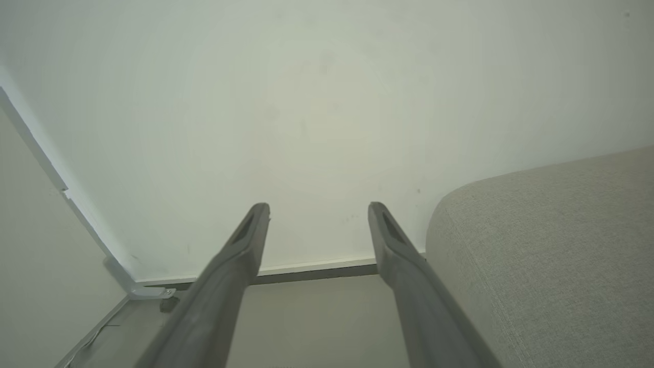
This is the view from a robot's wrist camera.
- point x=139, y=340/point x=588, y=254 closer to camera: Point x=588, y=254
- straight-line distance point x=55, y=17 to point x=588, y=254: 1.115 m
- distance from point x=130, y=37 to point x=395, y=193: 0.734 m
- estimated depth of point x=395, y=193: 0.638 m
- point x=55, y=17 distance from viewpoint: 0.566 m
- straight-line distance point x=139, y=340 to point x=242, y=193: 0.647 m
